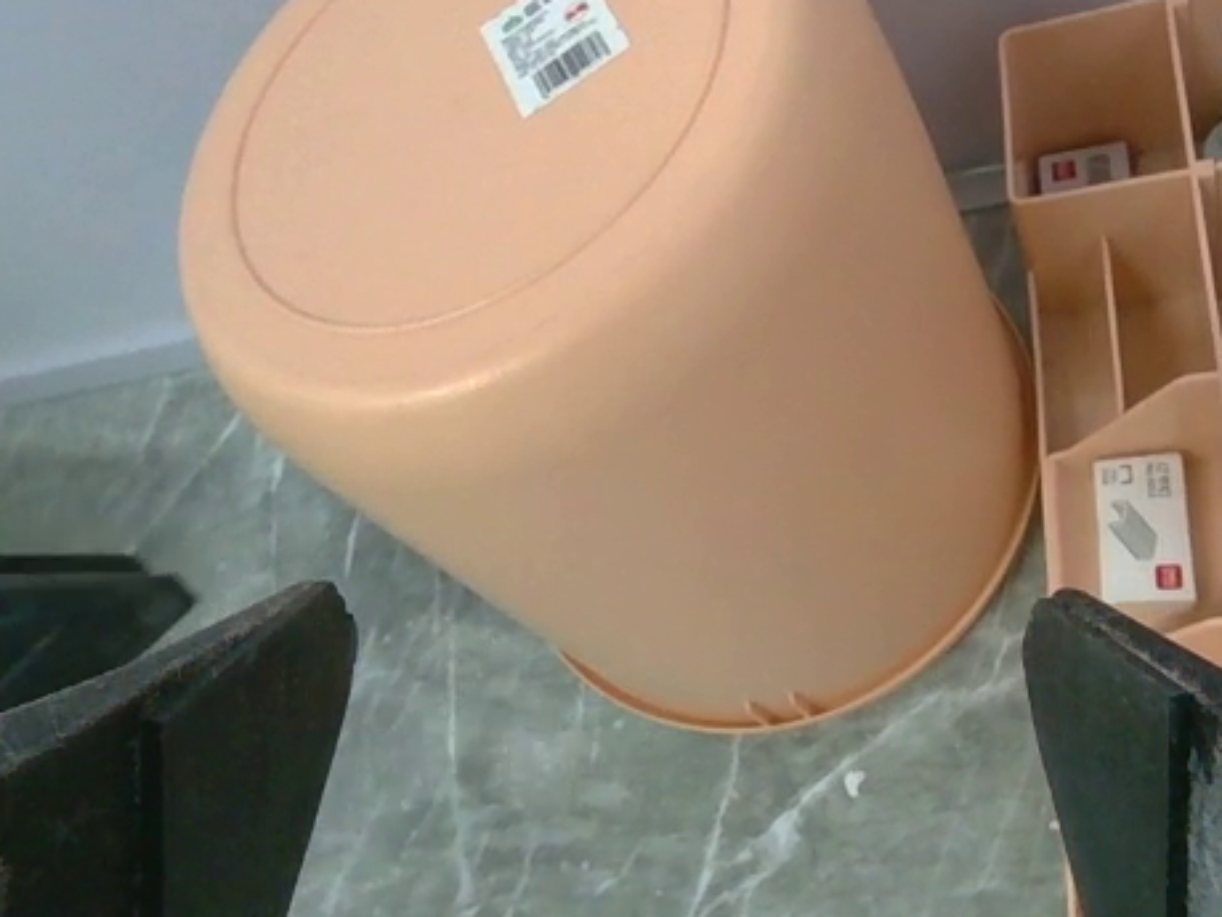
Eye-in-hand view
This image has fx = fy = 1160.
If the robot shifts sideways to the camera's left, does it go toward or away from the white box at (1135, 482)?
Away from.
If you read the photo like a line of English text, does the white box at (1135, 482) come before or after the middle?
After.
